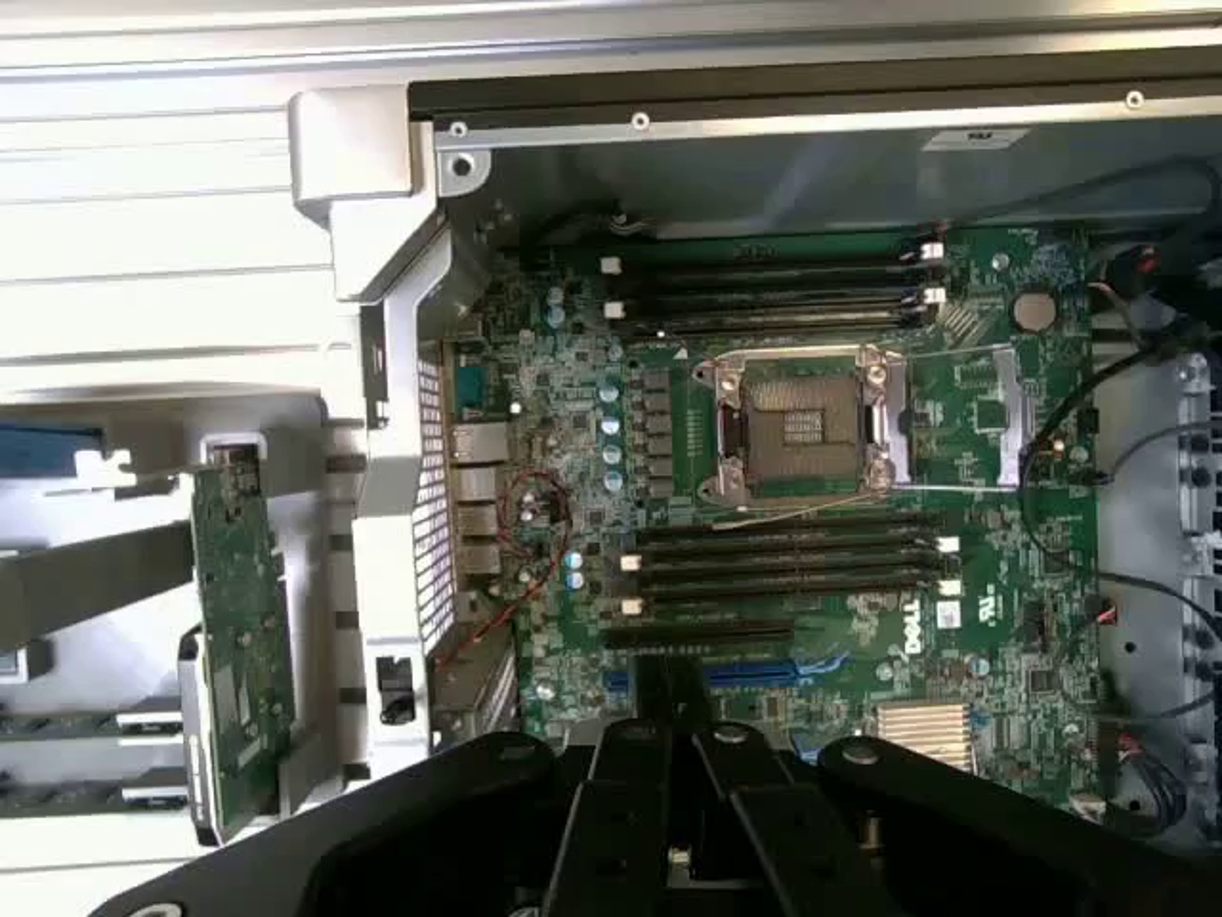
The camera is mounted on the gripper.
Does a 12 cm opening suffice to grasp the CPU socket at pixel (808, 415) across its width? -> Yes.
